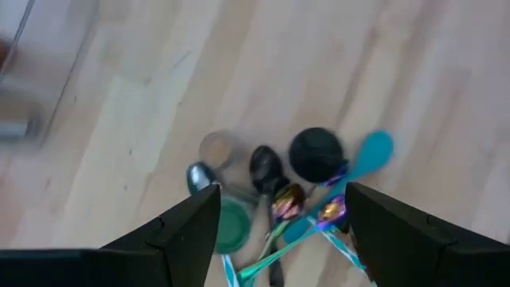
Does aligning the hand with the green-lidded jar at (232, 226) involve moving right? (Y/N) N
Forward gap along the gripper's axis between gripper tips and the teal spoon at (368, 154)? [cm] 18.7 cm along the approach axis.
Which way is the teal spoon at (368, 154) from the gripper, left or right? Right, judging by the image.
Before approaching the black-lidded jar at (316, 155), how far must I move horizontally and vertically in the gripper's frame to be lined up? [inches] Go 1.5 in to the right and 0.9 in down.
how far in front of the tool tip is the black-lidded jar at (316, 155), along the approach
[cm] 9.6 cm along the approach axis.
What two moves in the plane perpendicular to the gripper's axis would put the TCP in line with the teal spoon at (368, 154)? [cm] The in-plane displacement from the gripper axis to the teal spoon at (368, 154) amounts to 12.1 cm to the right and 5.7 cm down.
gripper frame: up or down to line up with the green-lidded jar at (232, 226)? In the end effector's frame, pointing straight at the green-lidded jar at (232, 226) requires the gripper to move down.
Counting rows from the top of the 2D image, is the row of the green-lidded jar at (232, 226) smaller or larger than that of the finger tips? The row number is larger for the green-lidded jar at (232, 226).
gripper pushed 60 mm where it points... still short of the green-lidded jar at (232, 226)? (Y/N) Y
